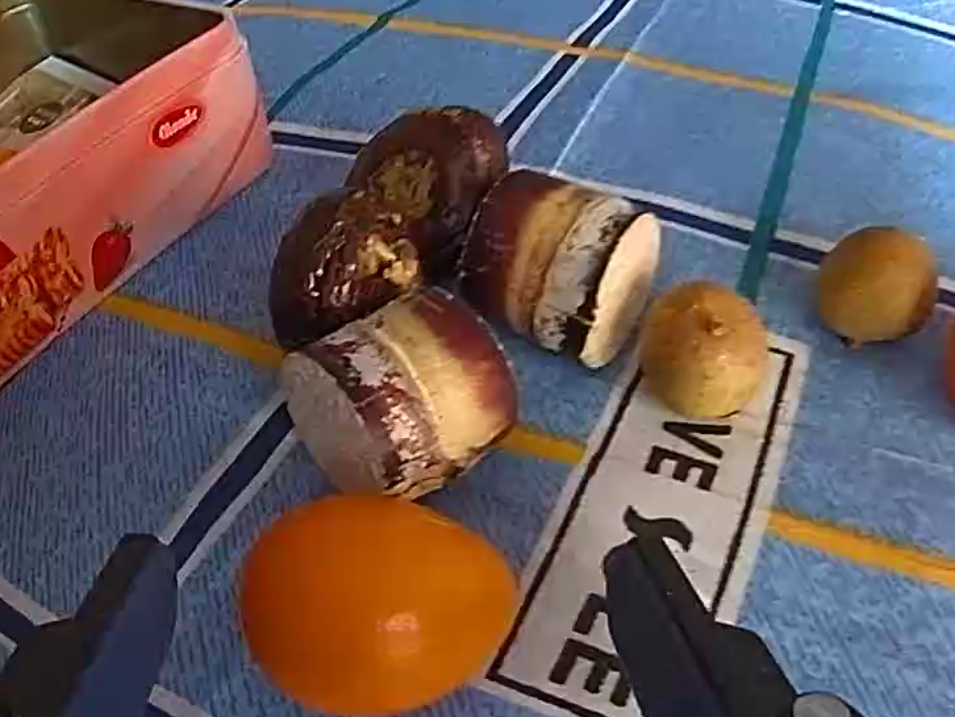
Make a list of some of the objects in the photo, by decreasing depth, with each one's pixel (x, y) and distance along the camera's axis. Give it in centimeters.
1. dark red round fruit: [434, 167]; 17.9 cm
2. dark red round fruit: [346, 255]; 15.2 cm
3. orange fruit: [361, 605]; 10.7 cm

